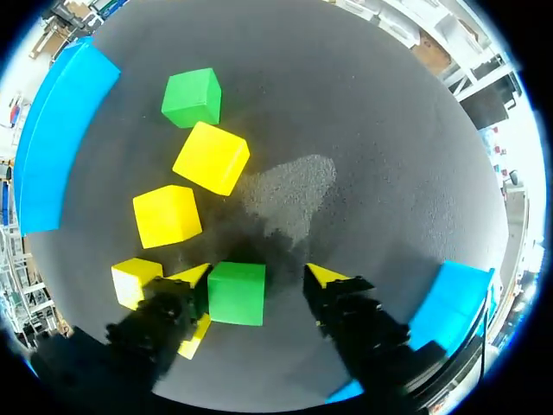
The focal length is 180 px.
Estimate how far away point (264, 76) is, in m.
0.109
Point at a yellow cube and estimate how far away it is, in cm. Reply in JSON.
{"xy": [213, 156], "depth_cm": 8.2}
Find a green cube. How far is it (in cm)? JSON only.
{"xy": [193, 92], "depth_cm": 8.4}
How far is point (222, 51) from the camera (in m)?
0.111
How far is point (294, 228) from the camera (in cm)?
10.7
